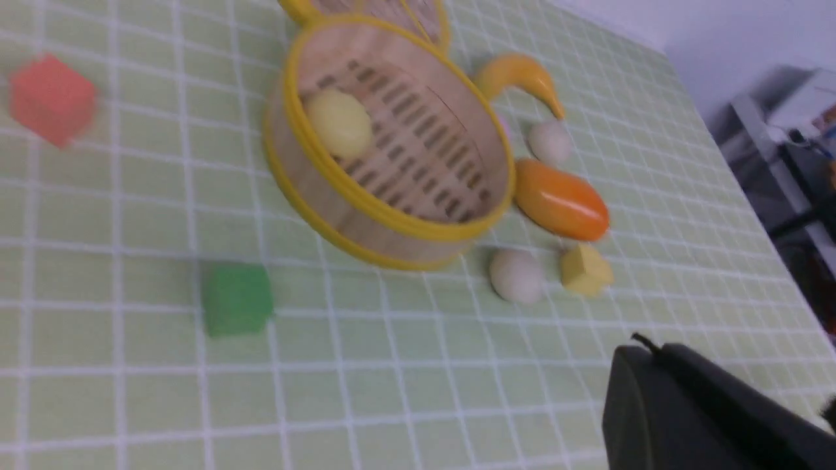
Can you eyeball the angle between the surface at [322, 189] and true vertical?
3 degrees

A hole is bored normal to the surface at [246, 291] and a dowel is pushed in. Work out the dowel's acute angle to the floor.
90 degrees

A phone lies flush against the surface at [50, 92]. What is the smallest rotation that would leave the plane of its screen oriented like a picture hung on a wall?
86 degrees

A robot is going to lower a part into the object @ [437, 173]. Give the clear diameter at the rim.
8 in

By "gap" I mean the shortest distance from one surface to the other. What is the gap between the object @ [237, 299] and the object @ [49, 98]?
5 in

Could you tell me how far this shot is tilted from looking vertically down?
47 degrees

